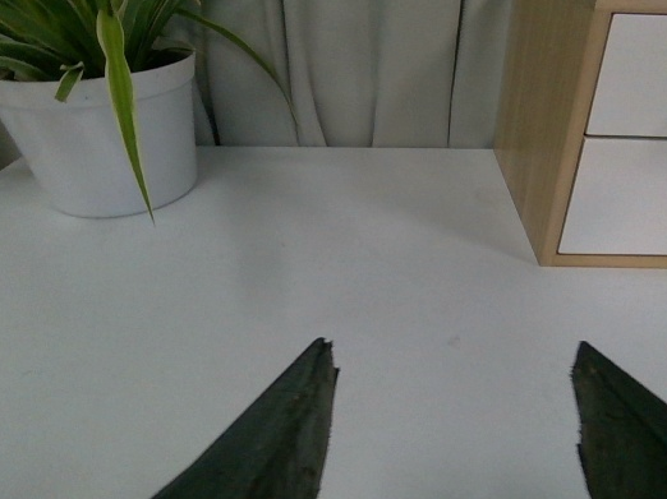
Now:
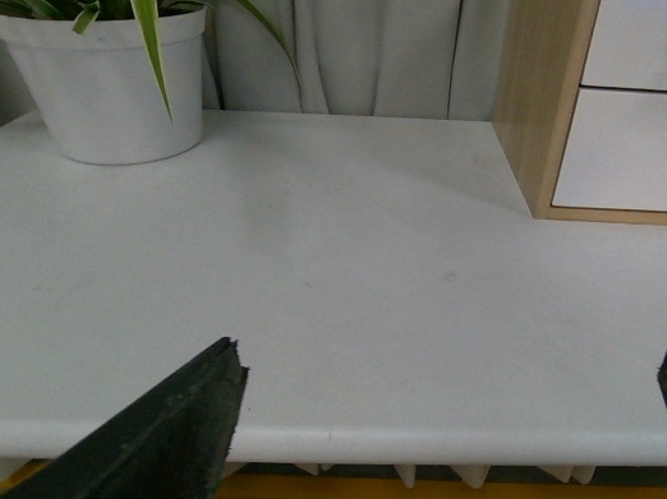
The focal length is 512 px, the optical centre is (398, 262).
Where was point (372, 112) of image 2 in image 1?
[370, 143]
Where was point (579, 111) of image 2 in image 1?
[584, 160]
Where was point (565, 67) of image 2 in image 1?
[569, 114]
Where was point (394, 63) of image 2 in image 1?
[391, 94]
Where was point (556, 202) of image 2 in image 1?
[562, 249]
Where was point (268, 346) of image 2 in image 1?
hidden
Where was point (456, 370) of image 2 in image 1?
[463, 457]
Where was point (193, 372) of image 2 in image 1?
on the gripper
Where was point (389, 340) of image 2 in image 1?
[391, 421]
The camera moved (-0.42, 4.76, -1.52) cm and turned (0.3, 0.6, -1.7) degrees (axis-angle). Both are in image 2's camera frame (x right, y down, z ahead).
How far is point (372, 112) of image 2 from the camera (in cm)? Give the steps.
Same point in image 1: (370, 143)
Lens distortion: small
Without the rotation = (370, 143) rotated by (-0.3, -0.6, 1.7) degrees = (368, 145)
Disparity in y = 145 − 112 = 33 px
Pixels from centre = 145 − 262 = -117 px
Depth = (focal length × move down − pixels from centre × move ahead) ÷ disparity = (512 × 4.76 − (-117) × (-1.52)) ÷ 33 = (2437.12 − 177.84) ÷ 33 = 2259.28 ÷ 33 = 68.5 cm
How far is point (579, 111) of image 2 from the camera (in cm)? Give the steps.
Same point in image 1: (584, 160)
Lens distortion: small
Without the rotation = (584, 160) rotated by (-0.3, -0.6, 1.7) degrees = (581, 169)
Disparity in y = 169 − 111 = 58 px
Pixels from centre = 169 − 262 = -93 px
Depth = (focal length × move down − pixels from centre × move ahead) ÷ disparity = (512 × 4.76 − (-93) × (-1.52)) ÷ 58 = (2437.12 − 141.36) ÷ 58 = 2295.76 ÷ 58 = 39.6 cm
